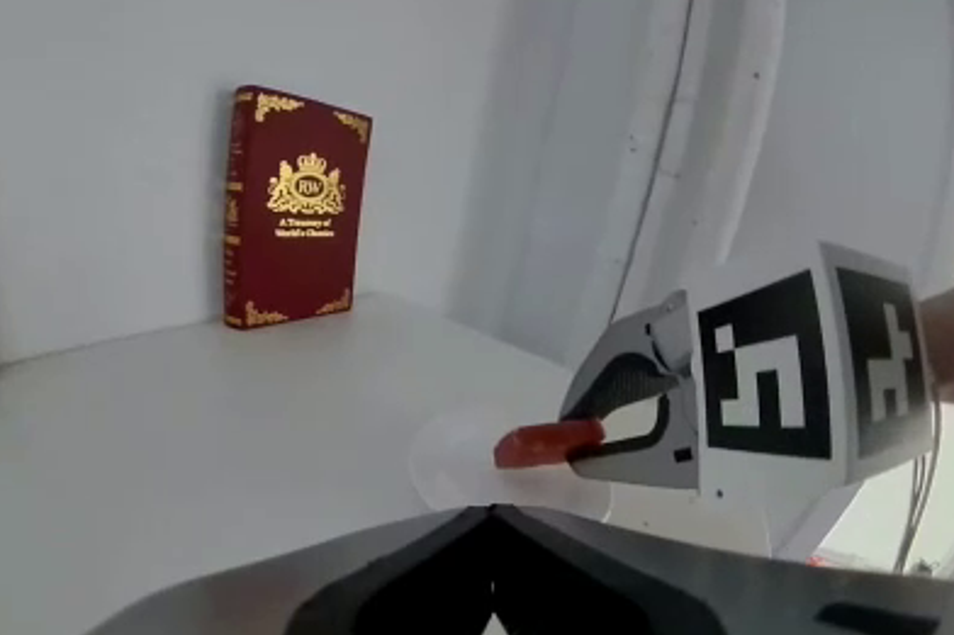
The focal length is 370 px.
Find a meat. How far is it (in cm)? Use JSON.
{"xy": [546, 444], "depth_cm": 21.3}
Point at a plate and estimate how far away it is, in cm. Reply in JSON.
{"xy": [453, 465], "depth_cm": 25.7}
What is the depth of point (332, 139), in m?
0.403
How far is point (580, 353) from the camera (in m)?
0.804
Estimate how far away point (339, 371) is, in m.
0.360
